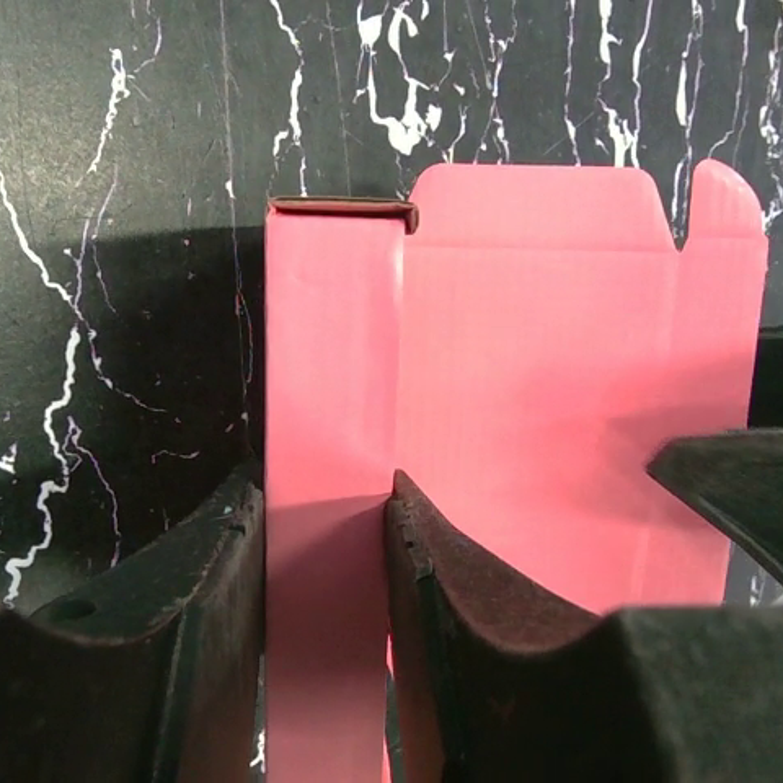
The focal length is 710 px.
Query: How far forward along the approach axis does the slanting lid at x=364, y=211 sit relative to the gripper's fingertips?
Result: 2.7 centimeters forward.
